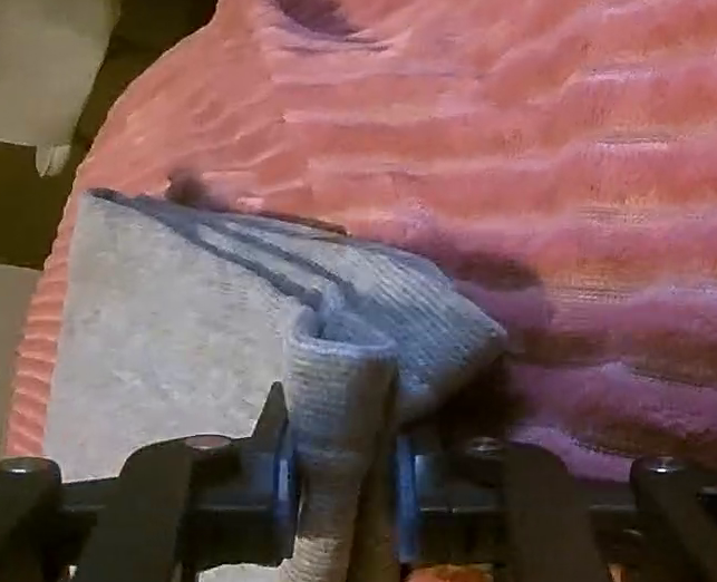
Is it the case that the surface at (x=3, y=353) lies farther from the camera than the surface at (x=368, y=172)? Write 1 for yes and 0 for no. 1
What is the depth value of the surface at (x=607, y=425)? Roughly is fine. 119 mm or so.
What is the depth value of the surface at (x=35, y=477)? Roughly is fine. I'd estimate 83 mm.
What's the z-distance of the surface at (x=593, y=359) from the camera? Roughly is fine. 122 mm.
Which of the surface at (x=124, y=65) and the surface at (x=64, y=37) is at the greater distance from the camera? The farther one is the surface at (x=124, y=65).
Roughly how far is the surface at (x=35, y=477) from the surface at (x=368, y=172) in the actual scene? Roughly is fine. Straight line: 119 mm.
Using depth, how far is the surface at (x=593, y=359) from the surface at (x=607, y=425)? Roughly is fine. About 10 mm.
